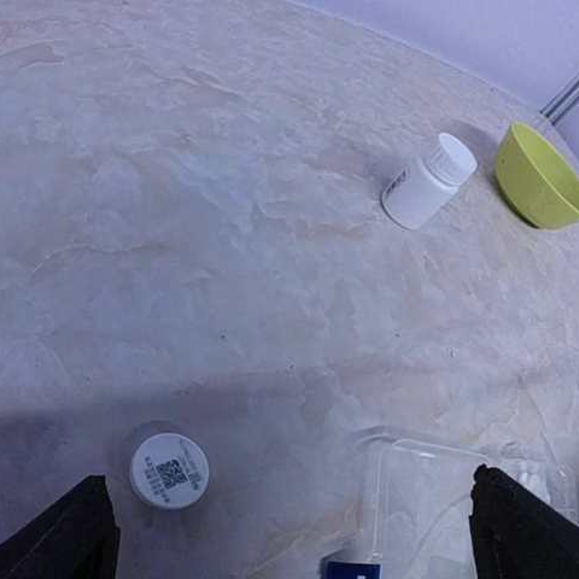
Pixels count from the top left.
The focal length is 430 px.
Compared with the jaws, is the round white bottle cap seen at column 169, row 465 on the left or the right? left
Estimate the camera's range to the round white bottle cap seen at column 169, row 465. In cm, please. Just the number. 12.6
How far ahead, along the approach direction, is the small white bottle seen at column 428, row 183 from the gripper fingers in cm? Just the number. 16.8
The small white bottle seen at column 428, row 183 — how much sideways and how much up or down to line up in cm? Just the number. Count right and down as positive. (7.9, -4.1)
